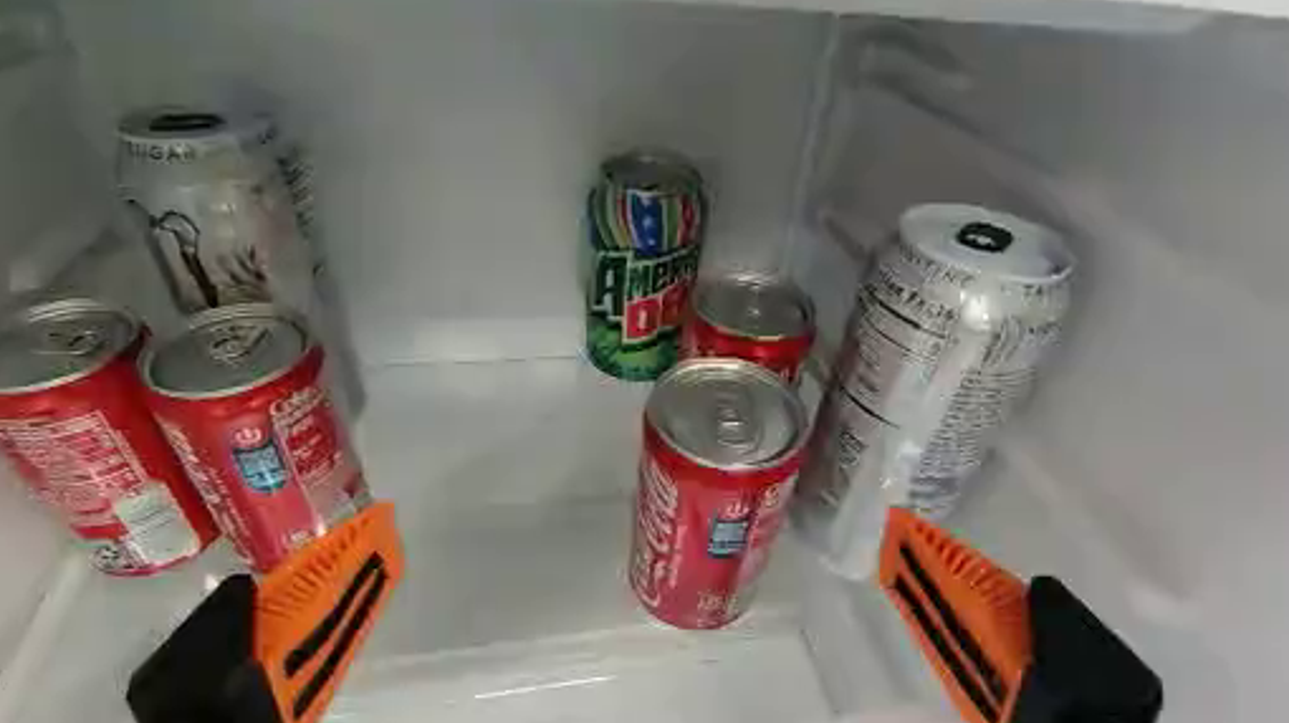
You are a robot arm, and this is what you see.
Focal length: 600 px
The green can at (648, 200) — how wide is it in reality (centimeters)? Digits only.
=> 6.0
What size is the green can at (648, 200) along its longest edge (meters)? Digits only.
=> 0.130
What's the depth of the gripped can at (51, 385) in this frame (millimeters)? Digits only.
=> 192
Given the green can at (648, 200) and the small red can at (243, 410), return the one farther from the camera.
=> green can
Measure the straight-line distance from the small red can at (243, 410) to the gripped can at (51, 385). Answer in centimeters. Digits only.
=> 6.1
